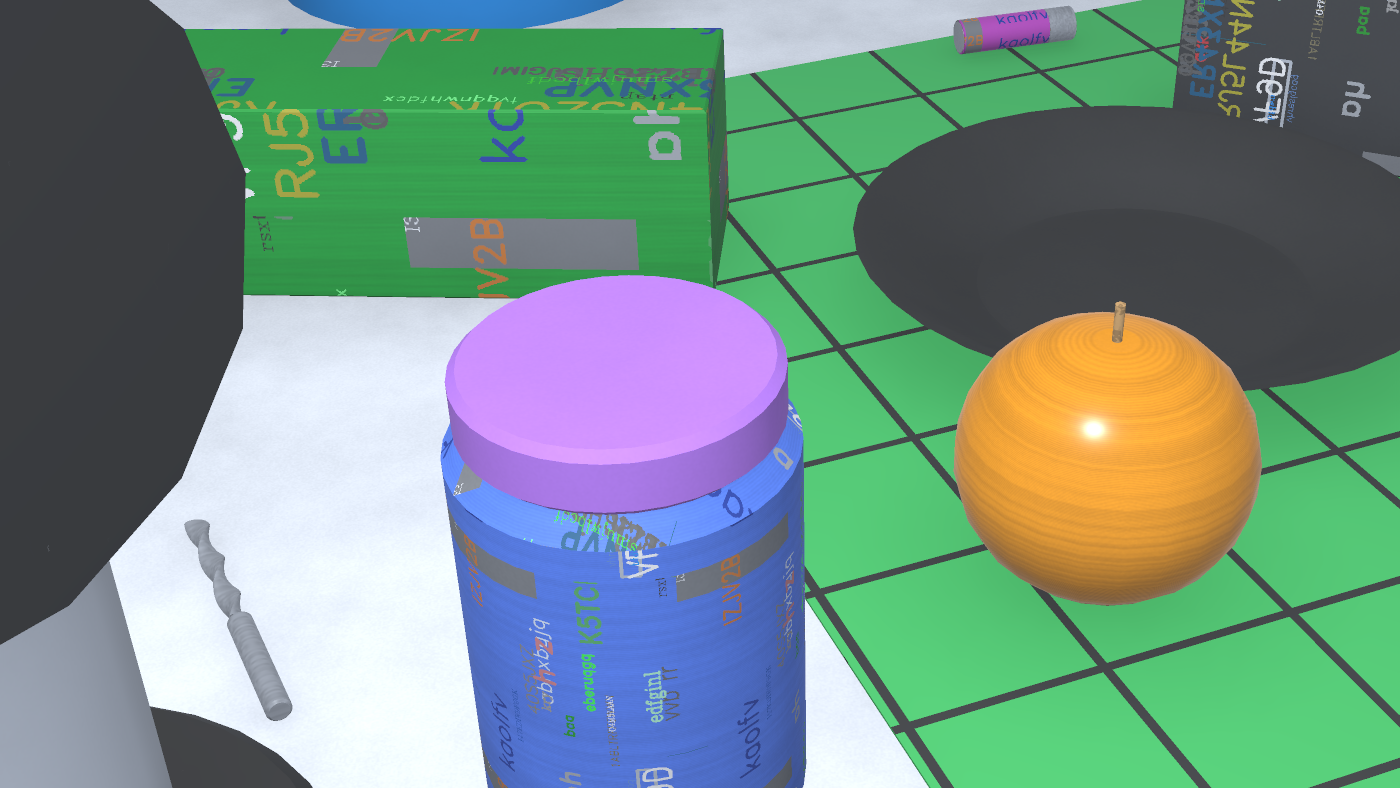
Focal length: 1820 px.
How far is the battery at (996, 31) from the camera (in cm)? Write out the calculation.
Real size ≈ 5.3 cm
Edges: (953, 37), (1076, 22)
Size in the image = √((1076 − 953)² + (37 − 22)²) = 124 px
Distance = focal length × real size ÷ size in the image = 1820 × 5.3 ÷ 124 = 77.8 cm
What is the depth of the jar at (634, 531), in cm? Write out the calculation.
Real size ≈ 7.0 cm
Edges: (451, 533), (803, 530)
Size in the image = √((803 − 451)² + (533 − 530)²) = 352 px
Distance = focal length × real size ÷ size in the image = 1820 × 7.0 ÷ 352 = 36.2 cm
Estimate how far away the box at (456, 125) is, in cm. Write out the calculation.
Real size ≈ 9.4 cm
Edges: (456, 28), (457, 297)
Size in the image = √((457 − 456)² + (297 − 28)²) = 269 px
Distance = focal length × real size ÷ size in the image = 1820 × 9.4 ÷ 269 = 63.6 cm
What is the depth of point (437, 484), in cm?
52.7
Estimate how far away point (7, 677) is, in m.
0.28
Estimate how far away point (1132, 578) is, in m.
0.44
